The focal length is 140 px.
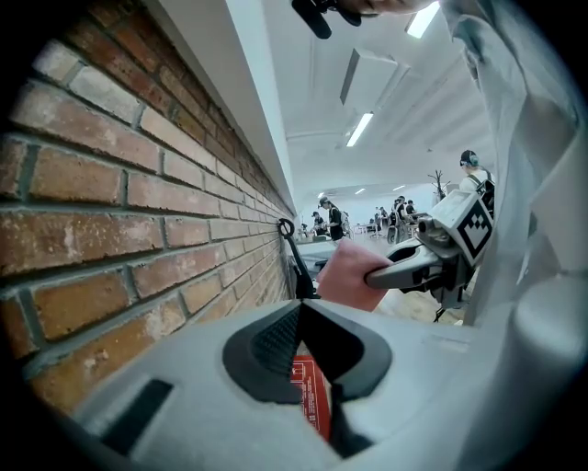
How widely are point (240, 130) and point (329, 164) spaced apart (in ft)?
12.073

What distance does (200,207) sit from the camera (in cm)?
26.4

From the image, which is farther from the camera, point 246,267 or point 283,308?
point 246,267

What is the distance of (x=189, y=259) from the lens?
215mm

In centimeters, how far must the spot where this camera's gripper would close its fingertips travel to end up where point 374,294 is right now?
13.7

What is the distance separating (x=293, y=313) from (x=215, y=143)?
0.455 metres

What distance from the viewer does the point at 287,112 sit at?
2031 millimetres

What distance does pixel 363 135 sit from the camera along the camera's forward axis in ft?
9.540

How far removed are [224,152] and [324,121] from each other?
2.792 metres

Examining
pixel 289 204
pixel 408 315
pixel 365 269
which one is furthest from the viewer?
pixel 289 204

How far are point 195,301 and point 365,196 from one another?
5.440 m

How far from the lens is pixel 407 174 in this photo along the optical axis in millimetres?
3517

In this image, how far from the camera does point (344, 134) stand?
2.554 metres

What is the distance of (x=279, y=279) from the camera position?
0.970 metres

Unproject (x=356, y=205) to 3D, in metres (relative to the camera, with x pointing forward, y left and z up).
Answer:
(4.824, -2.215, 0.986)

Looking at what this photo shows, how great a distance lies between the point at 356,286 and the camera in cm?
18.7

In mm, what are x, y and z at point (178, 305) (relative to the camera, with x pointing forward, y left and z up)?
(166, 188, -117)

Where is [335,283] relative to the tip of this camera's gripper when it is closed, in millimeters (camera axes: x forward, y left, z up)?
(81, -49, -22)

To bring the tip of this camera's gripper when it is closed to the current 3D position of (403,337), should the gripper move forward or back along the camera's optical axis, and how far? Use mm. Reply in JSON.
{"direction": "back", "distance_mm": 66}

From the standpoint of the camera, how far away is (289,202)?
2029 millimetres

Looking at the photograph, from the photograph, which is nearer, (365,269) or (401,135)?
(365,269)

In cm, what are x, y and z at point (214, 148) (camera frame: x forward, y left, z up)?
(32.3, 23.2, 23.7)

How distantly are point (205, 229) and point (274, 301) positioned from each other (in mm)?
606

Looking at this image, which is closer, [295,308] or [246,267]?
[295,308]

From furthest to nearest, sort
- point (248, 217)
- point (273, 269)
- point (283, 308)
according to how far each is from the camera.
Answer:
1. point (273, 269)
2. point (248, 217)
3. point (283, 308)

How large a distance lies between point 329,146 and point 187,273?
3913 mm

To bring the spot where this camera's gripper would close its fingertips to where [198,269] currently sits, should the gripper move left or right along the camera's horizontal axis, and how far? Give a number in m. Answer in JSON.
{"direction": "left", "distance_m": 0.200}
